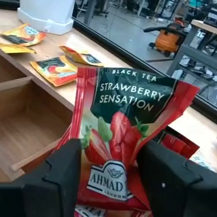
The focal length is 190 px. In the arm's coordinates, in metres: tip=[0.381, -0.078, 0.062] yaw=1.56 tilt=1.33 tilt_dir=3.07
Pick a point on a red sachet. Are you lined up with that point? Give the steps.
Red sachet: at (122, 130)
Where the gripper would land if it went straight down: (109, 142)
Offset right in the picture ≈ 0.000 m
Offset up in the picture ≈ -0.011 m, ignoring height (the point only appears above the landing spot because of the viewpoint)
Picture right, in the arm's axes = (cos(yaw), sin(yaw)) = (cos(1.56), sin(1.56)) = (0.011, 1.000)
Picture up, in the arm's axes = (-sin(yaw), cos(yaw)) = (-1.000, 0.011)
Move = offset right × picture right + offset up × picture up = 0.000 × (0.011, 1.000) + (-0.011) × (-1.000, 0.011) = (0.011, 0.000) m
New position = tip + move = (0.381, -0.078) + (0.011, 0.000) = (0.392, -0.078) m
Distance to move = √(0.011² + 0.000²) = 0.011 m
Lined up (within 0.02 m)? 0.011 < 0.02, so yes
